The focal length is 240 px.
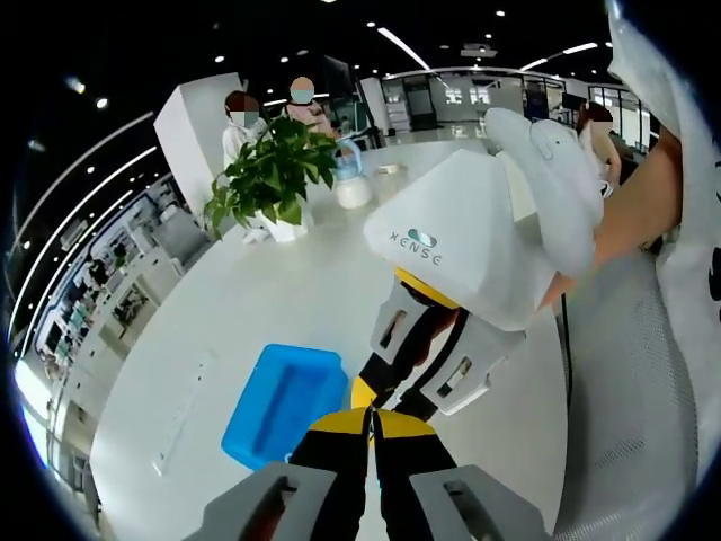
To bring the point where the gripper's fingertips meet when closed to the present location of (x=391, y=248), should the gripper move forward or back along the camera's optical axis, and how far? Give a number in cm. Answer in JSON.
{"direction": "back", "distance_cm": 3.7}

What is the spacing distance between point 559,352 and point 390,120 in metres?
5.72

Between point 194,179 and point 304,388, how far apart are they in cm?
312.9

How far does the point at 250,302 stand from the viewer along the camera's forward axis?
48.7 centimetres

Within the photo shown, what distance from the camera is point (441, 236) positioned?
0.07 m

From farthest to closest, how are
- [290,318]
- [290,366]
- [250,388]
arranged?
[290,318] → [290,366] → [250,388]

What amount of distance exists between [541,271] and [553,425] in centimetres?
24.1

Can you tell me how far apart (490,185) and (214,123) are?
3185 millimetres

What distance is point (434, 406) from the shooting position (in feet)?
0.42

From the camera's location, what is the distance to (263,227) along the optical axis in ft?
2.32

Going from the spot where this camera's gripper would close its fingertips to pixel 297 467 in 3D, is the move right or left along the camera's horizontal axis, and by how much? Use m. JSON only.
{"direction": "left", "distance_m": 0.025}

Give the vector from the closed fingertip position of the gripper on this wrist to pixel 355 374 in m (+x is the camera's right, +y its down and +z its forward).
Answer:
(-0.026, 0.057, 0.189)

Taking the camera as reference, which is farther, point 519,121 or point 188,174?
point 188,174

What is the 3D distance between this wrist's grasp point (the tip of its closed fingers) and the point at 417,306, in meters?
0.06

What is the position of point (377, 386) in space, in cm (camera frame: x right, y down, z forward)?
(0.4, 6.5, 15.0)

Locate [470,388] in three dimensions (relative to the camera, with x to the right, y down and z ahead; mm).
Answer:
(55, 56, 118)

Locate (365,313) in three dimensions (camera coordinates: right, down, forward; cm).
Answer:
(-1.0, 4.0, 37.8)

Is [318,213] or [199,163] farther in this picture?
[199,163]

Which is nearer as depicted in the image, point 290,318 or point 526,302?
point 526,302

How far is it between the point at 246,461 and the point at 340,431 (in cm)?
22.7

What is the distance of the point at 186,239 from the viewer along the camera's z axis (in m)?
1.72

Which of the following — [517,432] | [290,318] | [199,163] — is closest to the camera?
[517,432]

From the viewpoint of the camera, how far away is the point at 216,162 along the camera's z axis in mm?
2032

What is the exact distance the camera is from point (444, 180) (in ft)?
0.24

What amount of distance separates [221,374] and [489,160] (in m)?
0.48

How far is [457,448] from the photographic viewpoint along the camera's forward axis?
0.20 meters

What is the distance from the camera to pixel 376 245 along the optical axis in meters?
0.08
